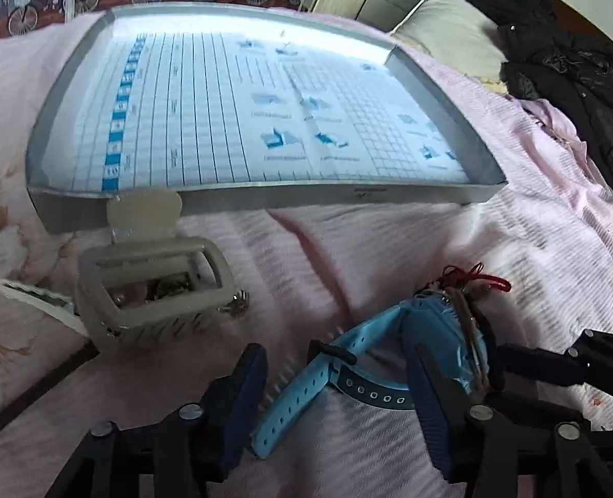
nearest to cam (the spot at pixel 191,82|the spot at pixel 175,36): the spot at pixel 191,82
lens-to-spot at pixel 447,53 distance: 636 mm
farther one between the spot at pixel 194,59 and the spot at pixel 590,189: the spot at pixel 590,189
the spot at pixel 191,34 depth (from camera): 249 mm
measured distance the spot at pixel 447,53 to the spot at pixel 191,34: 670 mm
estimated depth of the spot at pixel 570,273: 249 mm
